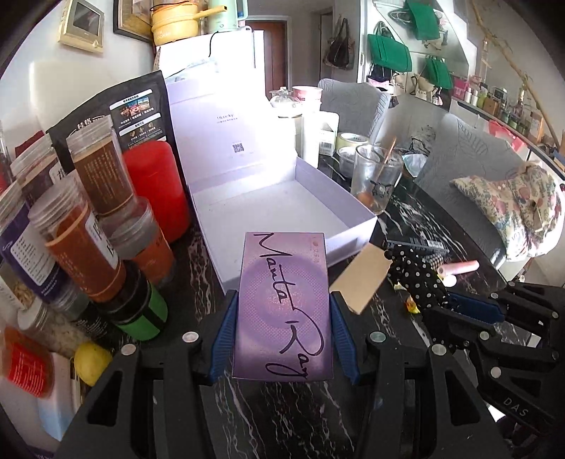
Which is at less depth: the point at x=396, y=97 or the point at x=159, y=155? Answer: The point at x=159, y=155.
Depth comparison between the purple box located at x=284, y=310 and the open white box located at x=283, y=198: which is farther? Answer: The open white box.
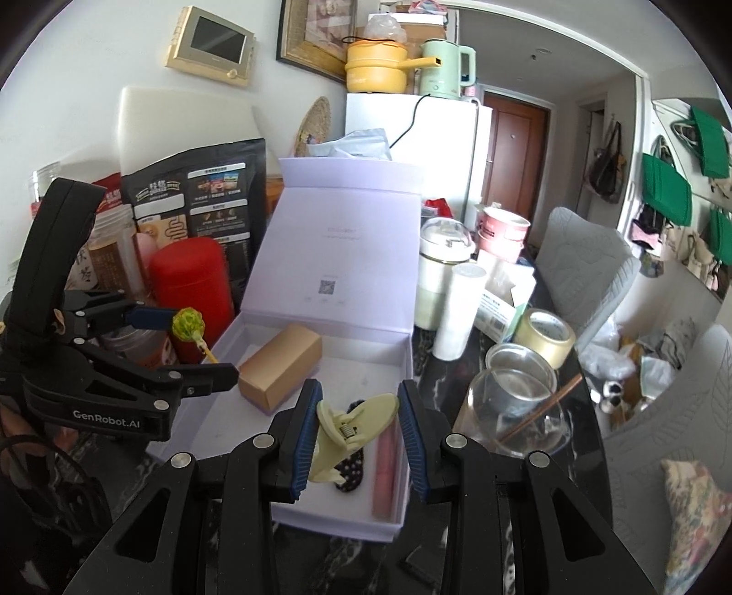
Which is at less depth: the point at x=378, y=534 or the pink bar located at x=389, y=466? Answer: The point at x=378, y=534.
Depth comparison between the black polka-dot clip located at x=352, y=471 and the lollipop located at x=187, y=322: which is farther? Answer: The black polka-dot clip.
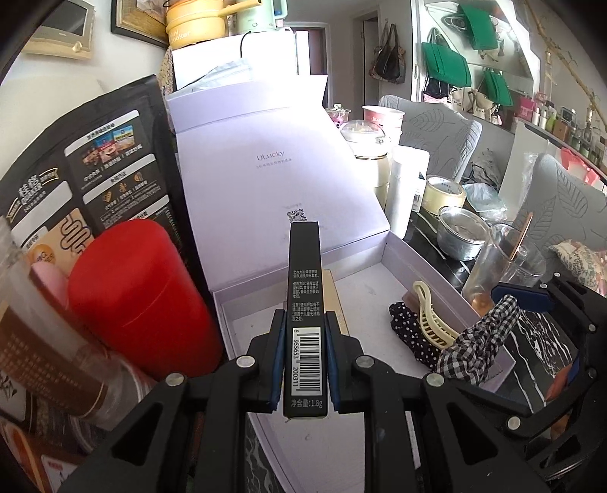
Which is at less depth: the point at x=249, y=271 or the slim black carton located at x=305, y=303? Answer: The slim black carton located at x=305, y=303.
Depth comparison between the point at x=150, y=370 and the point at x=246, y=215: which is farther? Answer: The point at x=246, y=215.
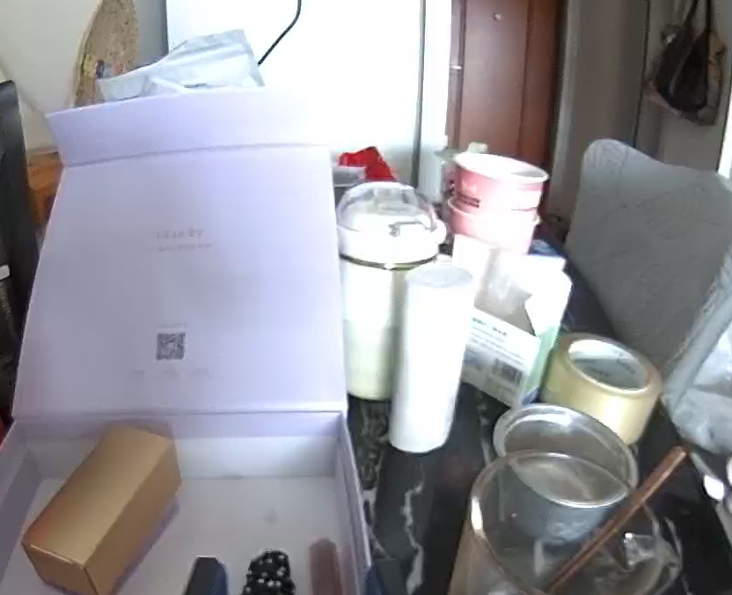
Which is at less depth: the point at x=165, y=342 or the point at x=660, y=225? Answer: The point at x=165, y=342.
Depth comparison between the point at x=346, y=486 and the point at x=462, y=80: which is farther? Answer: The point at x=462, y=80.
